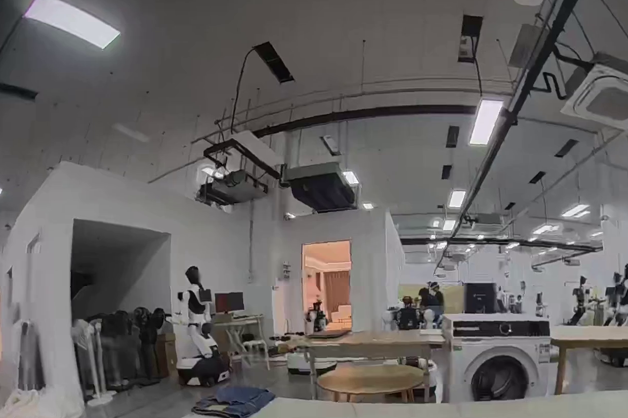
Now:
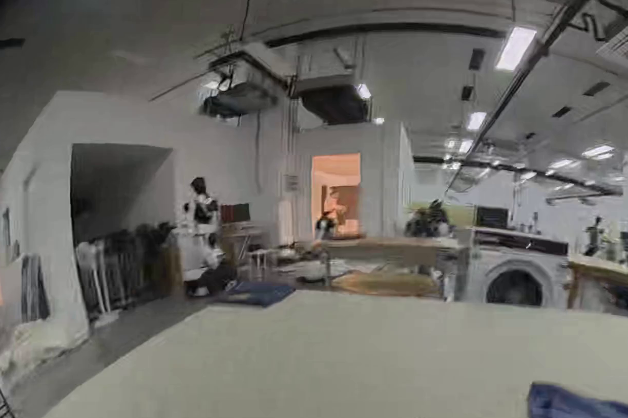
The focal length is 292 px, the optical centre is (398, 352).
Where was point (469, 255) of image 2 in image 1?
[451, 348]
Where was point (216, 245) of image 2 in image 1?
[210, 334]
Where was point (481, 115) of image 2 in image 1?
[462, 192]
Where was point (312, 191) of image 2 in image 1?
[304, 279]
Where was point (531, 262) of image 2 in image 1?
[513, 347]
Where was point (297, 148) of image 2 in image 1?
[289, 235]
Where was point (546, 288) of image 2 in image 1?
[530, 370]
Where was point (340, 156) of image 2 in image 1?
[330, 243]
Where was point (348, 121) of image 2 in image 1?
[337, 208]
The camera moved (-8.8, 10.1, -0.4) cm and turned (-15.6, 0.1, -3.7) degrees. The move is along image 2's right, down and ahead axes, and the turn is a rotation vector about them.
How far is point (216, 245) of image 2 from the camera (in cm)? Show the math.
In image 1: (210, 334)
Lens distortion: too large to triangulate
Depth ≈ 313.3 cm
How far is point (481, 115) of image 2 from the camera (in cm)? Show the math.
In image 1: (462, 192)
Lens distortion: too large to triangulate
Depth ≈ 510.6 cm
